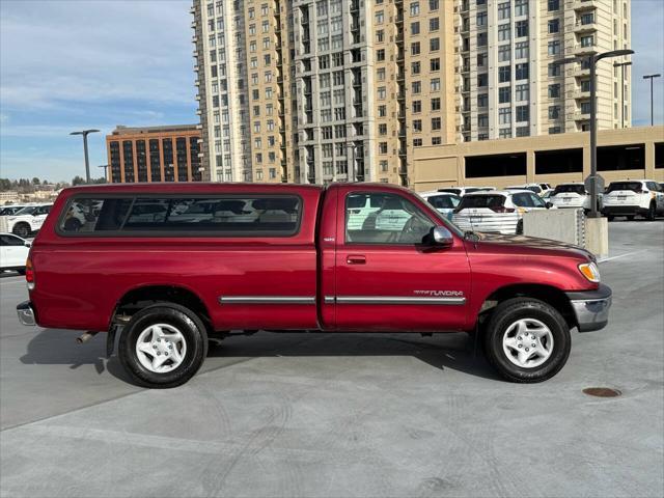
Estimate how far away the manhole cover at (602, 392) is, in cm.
584.0
